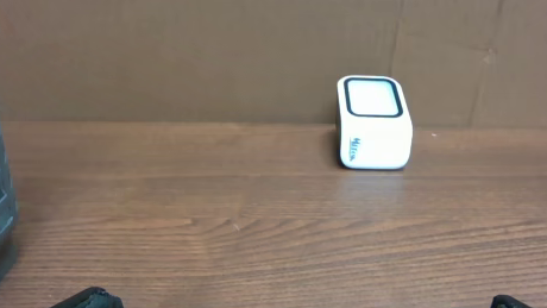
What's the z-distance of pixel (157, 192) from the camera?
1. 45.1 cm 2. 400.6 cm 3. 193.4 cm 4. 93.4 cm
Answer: 1. 45.1 cm
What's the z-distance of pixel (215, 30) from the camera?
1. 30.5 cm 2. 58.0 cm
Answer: 2. 58.0 cm
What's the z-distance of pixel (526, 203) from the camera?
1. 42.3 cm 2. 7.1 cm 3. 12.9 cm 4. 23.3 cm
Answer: 1. 42.3 cm
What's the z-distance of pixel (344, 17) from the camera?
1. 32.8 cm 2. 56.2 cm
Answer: 2. 56.2 cm
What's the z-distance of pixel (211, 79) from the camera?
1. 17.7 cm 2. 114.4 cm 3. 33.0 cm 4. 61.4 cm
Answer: 4. 61.4 cm
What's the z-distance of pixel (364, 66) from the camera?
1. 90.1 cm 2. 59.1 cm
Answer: 2. 59.1 cm
